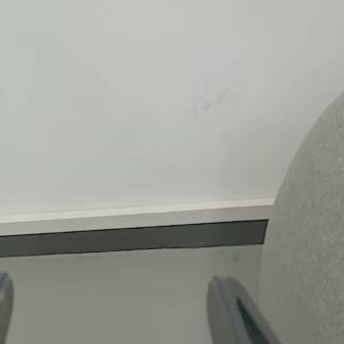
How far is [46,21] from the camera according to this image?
0.53m

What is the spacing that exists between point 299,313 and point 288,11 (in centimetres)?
34.8

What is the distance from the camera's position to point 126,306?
604 mm

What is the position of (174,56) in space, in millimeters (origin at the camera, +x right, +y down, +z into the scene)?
(0, -120, 554)

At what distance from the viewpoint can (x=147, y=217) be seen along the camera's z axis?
64.9 cm

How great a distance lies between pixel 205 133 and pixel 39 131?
19.5 centimetres

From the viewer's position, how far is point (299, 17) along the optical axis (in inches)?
21.20

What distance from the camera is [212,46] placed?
1.810 feet

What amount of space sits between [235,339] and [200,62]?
494mm

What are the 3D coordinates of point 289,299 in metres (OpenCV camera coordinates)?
(0.071, 0.077, 0.303)

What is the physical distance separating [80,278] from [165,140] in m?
0.22

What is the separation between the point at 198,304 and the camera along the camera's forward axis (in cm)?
60.4

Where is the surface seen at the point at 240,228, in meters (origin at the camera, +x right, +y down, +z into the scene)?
(0.089, 0.075, 0.671)

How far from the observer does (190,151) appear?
61.3 centimetres

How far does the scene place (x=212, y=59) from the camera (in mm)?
558

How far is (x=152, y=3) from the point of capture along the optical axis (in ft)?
1.73

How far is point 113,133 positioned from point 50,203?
0.438 feet

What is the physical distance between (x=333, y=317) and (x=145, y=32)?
38.2 centimetres
